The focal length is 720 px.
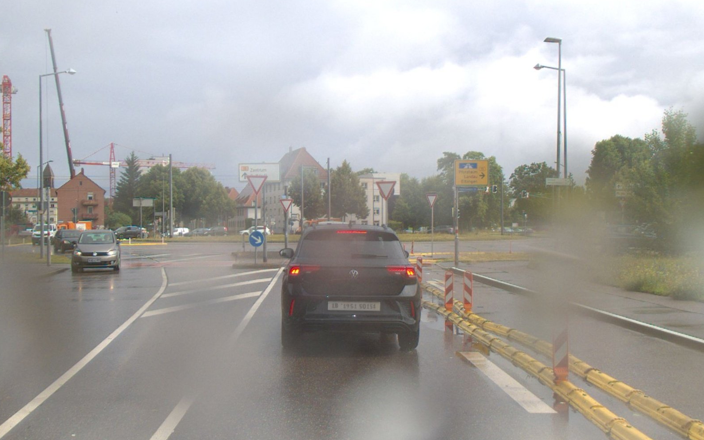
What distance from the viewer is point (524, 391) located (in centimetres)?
698

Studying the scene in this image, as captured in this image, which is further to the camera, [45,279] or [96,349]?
[45,279]

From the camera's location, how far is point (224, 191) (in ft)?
88.7

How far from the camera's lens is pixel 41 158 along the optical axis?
127 ft

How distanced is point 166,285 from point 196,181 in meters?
11.6

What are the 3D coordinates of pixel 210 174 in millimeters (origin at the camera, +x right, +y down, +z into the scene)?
(-5265, -1623, 26589)

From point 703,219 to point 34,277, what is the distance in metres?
25.6

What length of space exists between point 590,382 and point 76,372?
17.6ft

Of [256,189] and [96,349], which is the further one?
[256,189]

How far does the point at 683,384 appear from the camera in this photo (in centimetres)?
712

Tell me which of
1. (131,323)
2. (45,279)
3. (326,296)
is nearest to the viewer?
(326,296)

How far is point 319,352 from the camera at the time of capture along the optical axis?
8431mm

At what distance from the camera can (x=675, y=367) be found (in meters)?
8.05

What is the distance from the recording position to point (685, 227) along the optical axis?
3048cm

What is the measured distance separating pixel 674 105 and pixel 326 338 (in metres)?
27.8

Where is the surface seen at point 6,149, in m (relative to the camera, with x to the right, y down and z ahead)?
(-20.58, -3.98, 42.25)

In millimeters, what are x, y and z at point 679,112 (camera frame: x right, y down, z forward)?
(13993, -4372, 31009)

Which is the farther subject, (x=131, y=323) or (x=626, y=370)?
(x=131, y=323)

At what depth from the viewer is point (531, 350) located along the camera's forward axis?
8469 mm

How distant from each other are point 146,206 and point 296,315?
6759cm

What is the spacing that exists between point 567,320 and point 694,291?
8.84m

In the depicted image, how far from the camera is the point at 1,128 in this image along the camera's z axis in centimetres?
4187

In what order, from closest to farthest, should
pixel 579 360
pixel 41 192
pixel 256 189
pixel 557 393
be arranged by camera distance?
pixel 557 393
pixel 579 360
pixel 256 189
pixel 41 192
